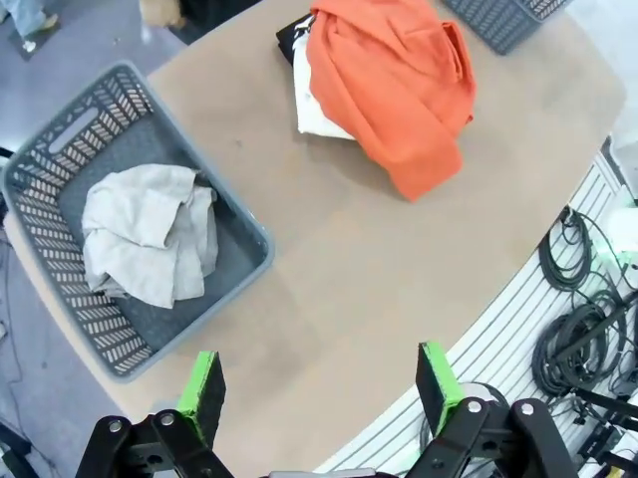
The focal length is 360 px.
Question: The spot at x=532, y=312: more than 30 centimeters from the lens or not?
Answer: yep

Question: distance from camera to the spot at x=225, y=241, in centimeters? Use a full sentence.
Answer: The estimated depth of the spot at x=225, y=241 from the camera is 45.8 centimeters.

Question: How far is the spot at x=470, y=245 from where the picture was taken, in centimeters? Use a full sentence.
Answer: The spot at x=470, y=245 lies at roughly 49.1 centimeters from the camera.

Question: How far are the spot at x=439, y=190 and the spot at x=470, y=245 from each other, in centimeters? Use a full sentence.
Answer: A straight line from the spot at x=439, y=190 to the spot at x=470, y=245 would be 9.1 centimeters long.

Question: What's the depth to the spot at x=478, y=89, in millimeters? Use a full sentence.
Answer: The distance from the camera to the spot at x=478, y=89 is 524 millimeters.

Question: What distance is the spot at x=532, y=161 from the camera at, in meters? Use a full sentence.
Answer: In this image, the depth of the spot at x=532, y=161 is roughly 0.521 meters.

